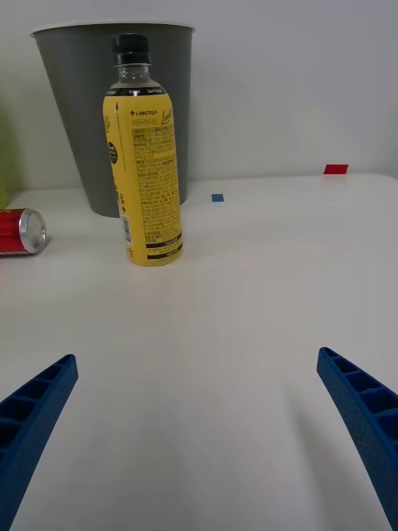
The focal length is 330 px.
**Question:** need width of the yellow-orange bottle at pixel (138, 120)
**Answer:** about 0.061 m

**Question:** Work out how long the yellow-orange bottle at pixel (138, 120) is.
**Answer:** about 0.203 m

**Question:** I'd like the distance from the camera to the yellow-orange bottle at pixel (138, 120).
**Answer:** about 0.272 m

